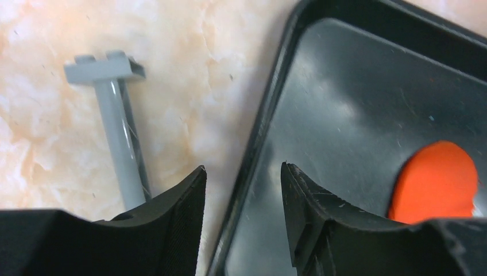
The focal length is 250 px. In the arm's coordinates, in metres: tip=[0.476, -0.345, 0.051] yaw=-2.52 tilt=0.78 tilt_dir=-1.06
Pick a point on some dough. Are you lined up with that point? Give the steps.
Dough: pixel (437, 181)
Going straight down, the gripper lands at: (244, 164)
Offset right in the image: about 0.154 m
Offset up in the image: about -0.019 m
Image right, in the arm's axes = (cos(yaw), sin(yaw)) = (cos(-2.52), sin(-2.52)) = (-0.813, -0.582)
Image up, in the arm's axes = (-sin(yaw), cos(yaw)) = (0.582, -0.813)
Move = offset right * image right + offset up * image up = 0.154 * (-0.813, -0.582) + (-0.019) * (0.582, -0.813) = (-0.136, -0.074) m
New position = tip + move = (0.476, -0.345) + (-0.136, -0.074) = (0.340, -0.419) m
Length of the move = sqrt((-0.136)^2 + (-0.074)^2) = 0.155 m
Lined up (within 0.02 m)? 0.155 >= 0.02, so no
